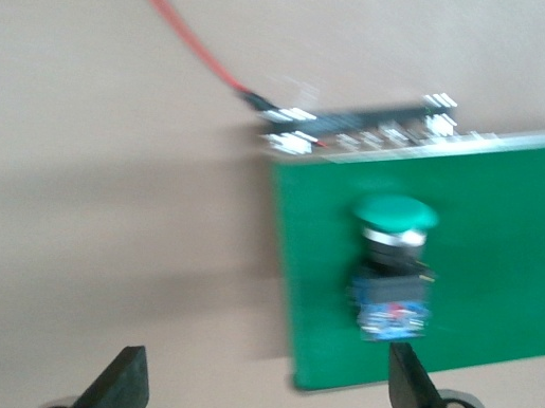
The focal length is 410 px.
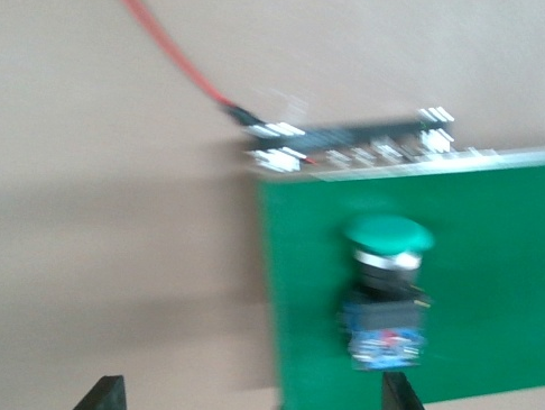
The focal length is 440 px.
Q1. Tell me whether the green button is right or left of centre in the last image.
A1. right

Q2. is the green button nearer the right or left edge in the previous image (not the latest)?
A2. right

